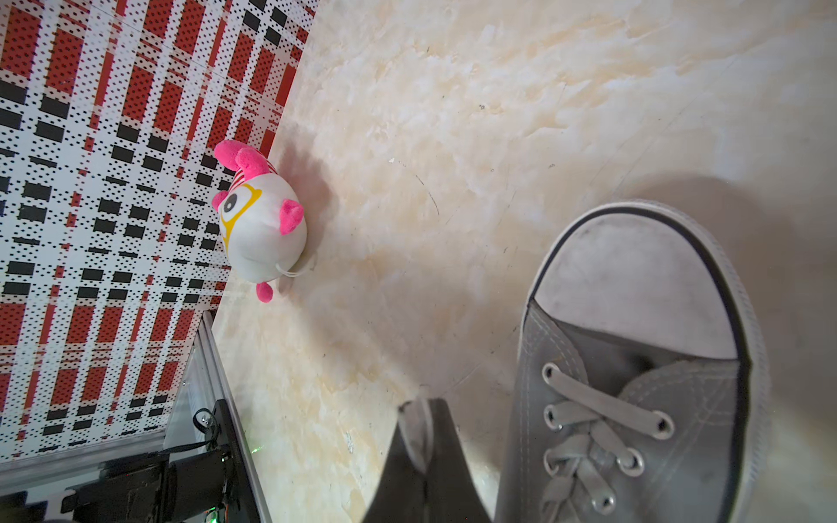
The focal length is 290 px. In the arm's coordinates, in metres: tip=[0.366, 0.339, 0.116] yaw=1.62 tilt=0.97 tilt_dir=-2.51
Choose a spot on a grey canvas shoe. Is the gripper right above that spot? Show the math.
Grey canvas shoe: pixel (634, 362)
Spot straight below the gripper: (508, 400)
Error right in the picture ≈ 0.055 m
Error up in the picture ≈ 0.018 m
Picture right, in the arm's axes = (cos(yaw), sin(yaw)) = (cos(1.62), sin(1.62)) = (-0.049, 0.999)
Picture up, in the arm's axes = (-sin(yaw), cos(yaw)) = (-0.999, -0.049)
Move = error right × picture right + error up × picture up = 0.055 × (-0.049, 0.999) + 0.018 × (-0.999, -0.049) = (-0.021, 0.054) m
Target = tip + move = (0.366, 0.339) + (-0.021, 0.054) = (0.345, 0.393) m
Distance to move = √((-0.021)² + 0.054²) = 0.058 m
Lined up (within 0.02 m)? 0.058 ≥ 0.02, so no
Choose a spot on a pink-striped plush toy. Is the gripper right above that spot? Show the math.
Pink-striped plush toy: pixel (261, 221)
Spot straight below the gripper: (508, 400)
Error right in the picture ≈ -0.251 m
Error up in the picture ≈ 0.146 m
Picture right, in the arm's axes = (cos(yaw), sin(yaw)) = (cos(1.62), sin(1.62)) = (-0.049, 0.999)
Picture up, in the arm's axes = (-sin(yaw), cos(yaw)) = (-0.999, -0.049)
Move = error right × picture right + error up × picture up = -0.251 × (-0.049, 0.999) + 0.146 × (-0.999, -0.049) = (-0.134, -0.258) m
Target = tip + move = (0.366, 0.339) + (-0.134, -0.258) = (0.232, 0.081) m
Distance to move = √((-0.134)² + (-0.258)²) = 0.291 m
Lined up (within 0.02 m)? 0.291 ≥ 0.02, so no
